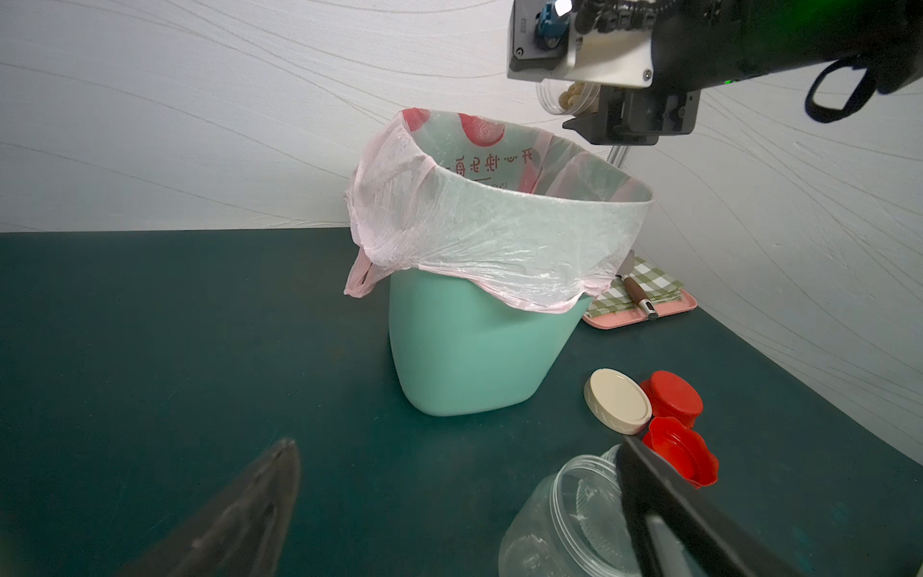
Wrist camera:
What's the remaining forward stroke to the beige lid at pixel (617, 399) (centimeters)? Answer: ~23.8 centimeters
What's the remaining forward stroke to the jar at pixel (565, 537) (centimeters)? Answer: ~4.5 centimeters
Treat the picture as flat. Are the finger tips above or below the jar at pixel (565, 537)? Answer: above
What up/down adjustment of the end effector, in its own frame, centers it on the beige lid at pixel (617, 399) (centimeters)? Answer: down: 22.6 centimeters
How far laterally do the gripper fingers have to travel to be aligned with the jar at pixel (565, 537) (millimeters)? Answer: right: 66 millimeters
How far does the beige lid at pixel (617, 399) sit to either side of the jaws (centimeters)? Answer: right: 20.5 centimeters
